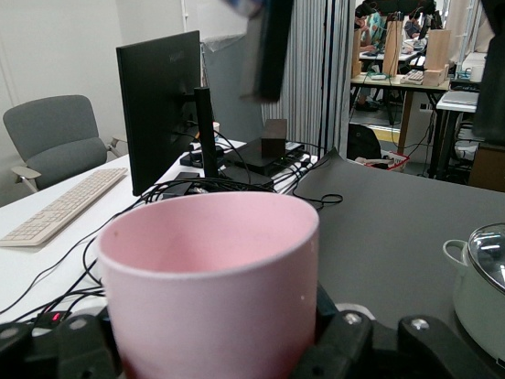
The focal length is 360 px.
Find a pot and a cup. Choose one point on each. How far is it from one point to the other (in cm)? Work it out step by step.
Pot: at (498, 265), depth ~ 54.0 cm
Cup: at (209, 274), depth ~ 8.6 cm
Gap in the image plane ~ 41.2 cm
Depth gap = 54.0 - 8.6 = 45.4 cm
Total distance = sqrt(gap in the image plane**2 + depth gap**2) = sqrt(41.2**2 + 45.4**2) = 61.3 cm
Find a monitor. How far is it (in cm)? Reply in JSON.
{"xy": [160, 68], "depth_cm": 83.1}
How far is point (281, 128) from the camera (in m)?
1.283
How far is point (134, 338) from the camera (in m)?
0.096
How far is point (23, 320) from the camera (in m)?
0.659
